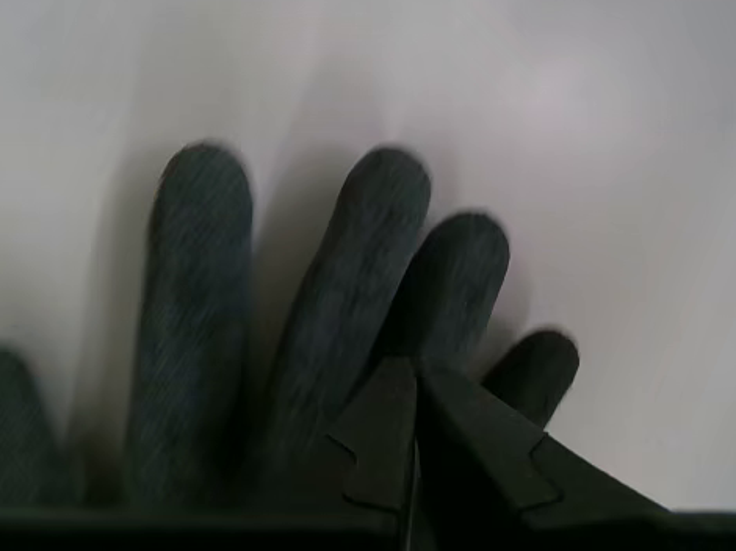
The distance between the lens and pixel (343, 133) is 153 millimetres.
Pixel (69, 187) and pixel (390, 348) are 86 millimetres apart.
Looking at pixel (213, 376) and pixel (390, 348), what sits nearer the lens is pixel (213, 376).
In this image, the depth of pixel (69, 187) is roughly 140 millimetres.
